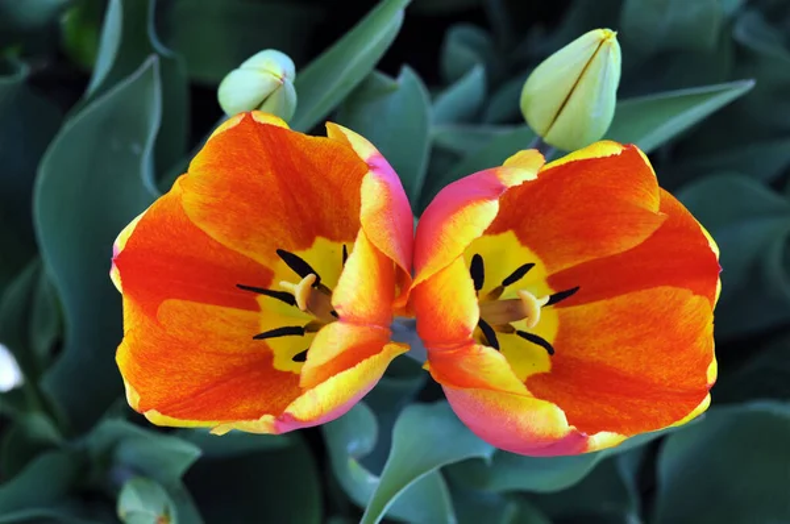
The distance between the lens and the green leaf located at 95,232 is 0.438 m.
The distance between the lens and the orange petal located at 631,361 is 0.365 m.
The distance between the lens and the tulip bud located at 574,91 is 0.364 m.
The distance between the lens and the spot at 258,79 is 0.358 m.
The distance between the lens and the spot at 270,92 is 0.360 m.
